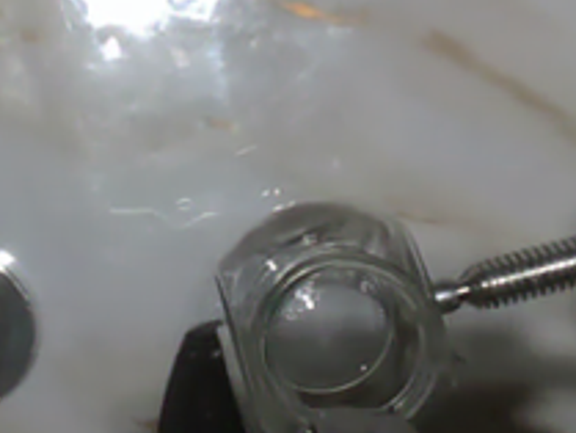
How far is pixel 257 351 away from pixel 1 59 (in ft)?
0.451

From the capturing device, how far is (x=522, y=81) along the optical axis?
0.417 meters

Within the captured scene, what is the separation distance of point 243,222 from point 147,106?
50mm

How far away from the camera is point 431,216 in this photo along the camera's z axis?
16.49 inches

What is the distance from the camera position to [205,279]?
41.6 cm

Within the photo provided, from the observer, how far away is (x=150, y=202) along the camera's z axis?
0.413 metres

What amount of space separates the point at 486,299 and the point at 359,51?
9.0 centimetres

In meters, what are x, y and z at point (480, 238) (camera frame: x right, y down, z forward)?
(0.063, 0.007, 0.420)

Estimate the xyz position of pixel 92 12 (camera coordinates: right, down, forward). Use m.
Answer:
(-0.065, -0.068, 0.407)

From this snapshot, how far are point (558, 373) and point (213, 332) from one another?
0.376 ft

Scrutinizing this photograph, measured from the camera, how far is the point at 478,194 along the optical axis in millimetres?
419

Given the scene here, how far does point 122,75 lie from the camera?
0.409m

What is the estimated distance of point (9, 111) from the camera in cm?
40.7

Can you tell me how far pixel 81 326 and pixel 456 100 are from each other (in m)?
0.145

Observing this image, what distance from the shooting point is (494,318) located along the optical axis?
42.3 cm

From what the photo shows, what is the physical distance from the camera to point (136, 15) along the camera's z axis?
0.408m

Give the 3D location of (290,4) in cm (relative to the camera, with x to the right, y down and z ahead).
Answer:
(0.1, -7.0, 41.1)

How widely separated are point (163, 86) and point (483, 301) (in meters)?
0.124
